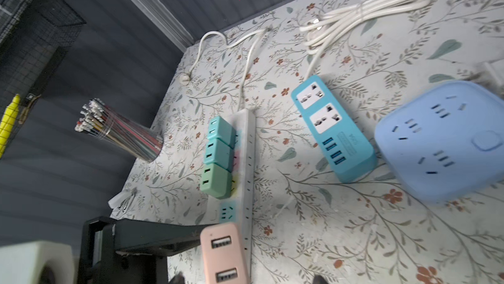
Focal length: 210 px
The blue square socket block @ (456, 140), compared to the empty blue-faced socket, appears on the right side in the image.
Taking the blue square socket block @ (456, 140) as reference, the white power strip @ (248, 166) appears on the left side in the photo.
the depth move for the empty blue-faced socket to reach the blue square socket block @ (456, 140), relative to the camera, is closer
